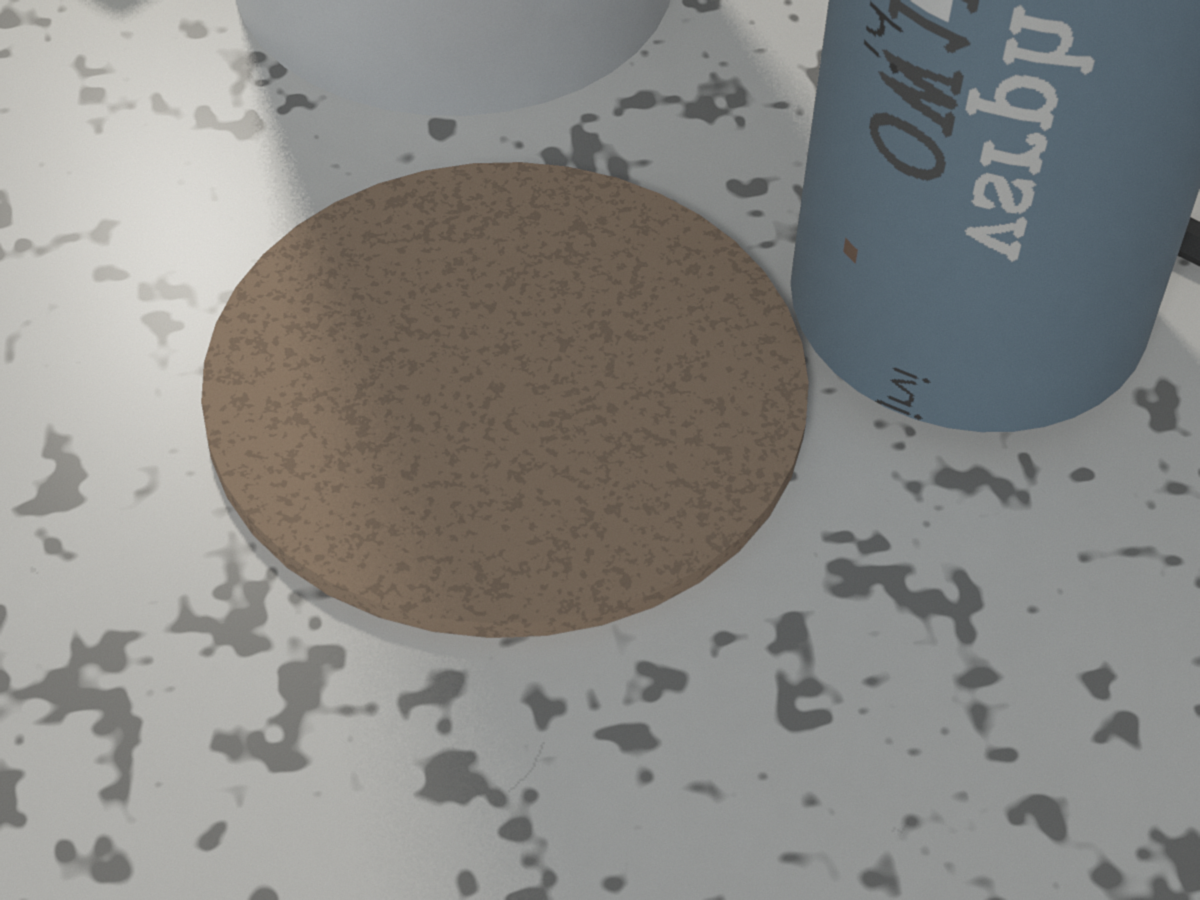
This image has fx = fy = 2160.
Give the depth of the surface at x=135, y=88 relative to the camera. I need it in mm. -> The surface at x=135, y=88 is at a depth of 406 millimetres.
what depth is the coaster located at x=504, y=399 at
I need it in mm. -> The scene depth at the coaster located at x=504, y=399 is 355 millimetres.
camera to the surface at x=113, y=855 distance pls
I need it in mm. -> The camera is separated from the surface at x=113, y=855 by 306 millimetres.
